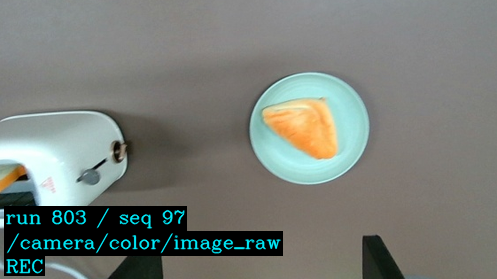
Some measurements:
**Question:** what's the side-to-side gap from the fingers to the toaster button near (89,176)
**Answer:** left: 271 mm

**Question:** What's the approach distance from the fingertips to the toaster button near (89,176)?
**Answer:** 316 mm

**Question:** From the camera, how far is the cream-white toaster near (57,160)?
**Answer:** 458 mm

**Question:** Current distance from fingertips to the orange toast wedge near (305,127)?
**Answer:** 405 mm

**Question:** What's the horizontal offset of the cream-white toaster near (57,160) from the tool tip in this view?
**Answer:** left: 302 mm

